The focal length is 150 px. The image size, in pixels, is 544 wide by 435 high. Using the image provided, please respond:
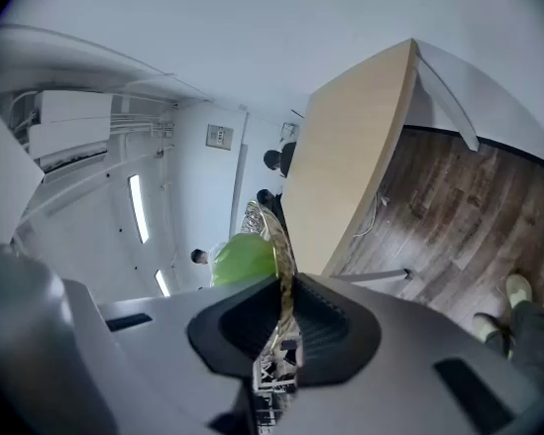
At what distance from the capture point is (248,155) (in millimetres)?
3249

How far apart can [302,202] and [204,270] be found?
560.9cm

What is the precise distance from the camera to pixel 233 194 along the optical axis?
12.295ft

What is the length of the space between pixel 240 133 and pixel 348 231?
129.76 inches

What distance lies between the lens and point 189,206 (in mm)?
3876

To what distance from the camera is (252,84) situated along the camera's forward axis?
1.092m

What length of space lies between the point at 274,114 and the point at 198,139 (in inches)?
71.40

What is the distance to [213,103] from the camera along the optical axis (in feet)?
8.441

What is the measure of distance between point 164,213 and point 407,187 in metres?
4.496

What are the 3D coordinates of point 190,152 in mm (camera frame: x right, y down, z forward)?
(-1937, -1497, 3119)

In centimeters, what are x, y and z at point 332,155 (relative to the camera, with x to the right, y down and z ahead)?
(24.4, -25.4, 54.4)

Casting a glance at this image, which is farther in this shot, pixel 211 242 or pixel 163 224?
pixel 211 242

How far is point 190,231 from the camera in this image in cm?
431.6

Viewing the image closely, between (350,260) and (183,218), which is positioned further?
(183,218)

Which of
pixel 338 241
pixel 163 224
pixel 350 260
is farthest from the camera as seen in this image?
pixel 163 224

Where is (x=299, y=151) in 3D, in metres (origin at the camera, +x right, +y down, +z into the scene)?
(0.208, -0.509, 1.059)

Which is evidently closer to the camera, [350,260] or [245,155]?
[350,260]

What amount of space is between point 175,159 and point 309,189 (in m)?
3.744

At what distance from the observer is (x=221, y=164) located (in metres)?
3.320

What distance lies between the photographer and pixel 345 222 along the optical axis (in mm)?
416

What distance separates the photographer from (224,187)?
3629 mm

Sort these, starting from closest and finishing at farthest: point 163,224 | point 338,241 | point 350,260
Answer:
point 338,241 → point 350,260 → point 163,224

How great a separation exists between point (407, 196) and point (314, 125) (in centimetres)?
66.5
